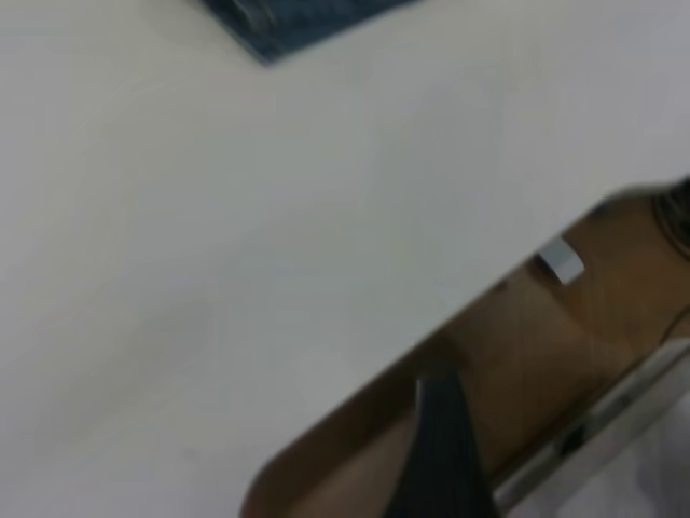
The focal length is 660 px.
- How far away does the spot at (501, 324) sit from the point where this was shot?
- About 129.2 cm from the camera.
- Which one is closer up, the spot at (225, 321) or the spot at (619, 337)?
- It's the spot at (225, 321).
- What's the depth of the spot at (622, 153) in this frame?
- 48.8 cm from the camera.
